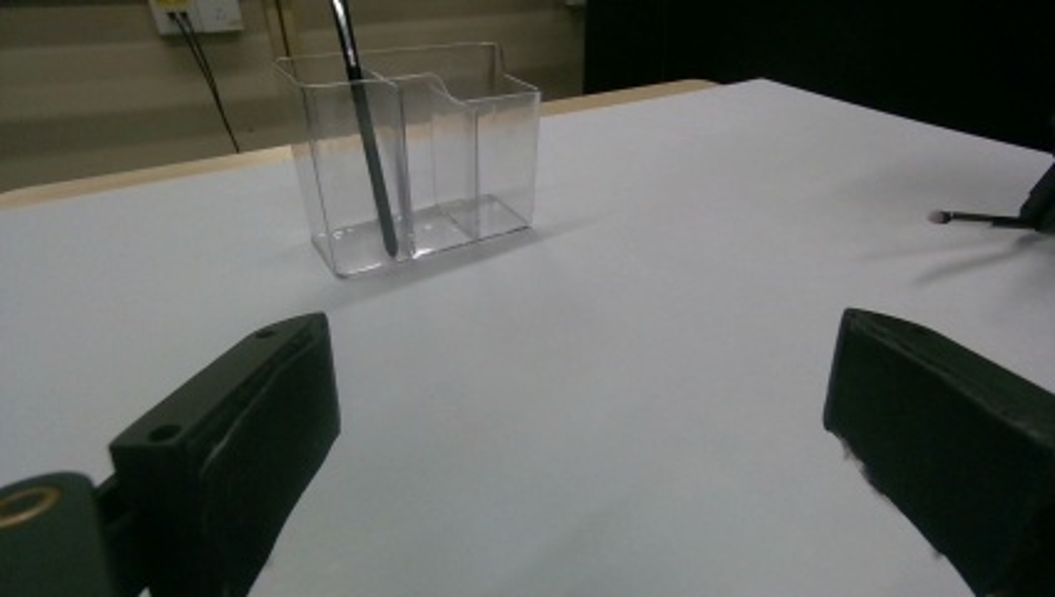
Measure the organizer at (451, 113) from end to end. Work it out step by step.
Real size ≈ 13.1 cm
Edge pixels: (296, 170), (536, 125)
Size in pixels = √((536 - 296)² + (170 - 125)²) = 244 px
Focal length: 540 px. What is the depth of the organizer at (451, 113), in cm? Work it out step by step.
Distance = focal length × real size / size in pixels = 540 × 13.1 / 244 = 29.0 cm
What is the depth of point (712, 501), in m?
0.190
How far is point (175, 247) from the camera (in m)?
0.311
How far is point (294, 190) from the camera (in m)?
0.378
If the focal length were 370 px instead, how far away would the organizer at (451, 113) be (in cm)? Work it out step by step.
Distance = focal length × real size / size in pixels = 370 × 13.1 / 244 = 19.9 cm
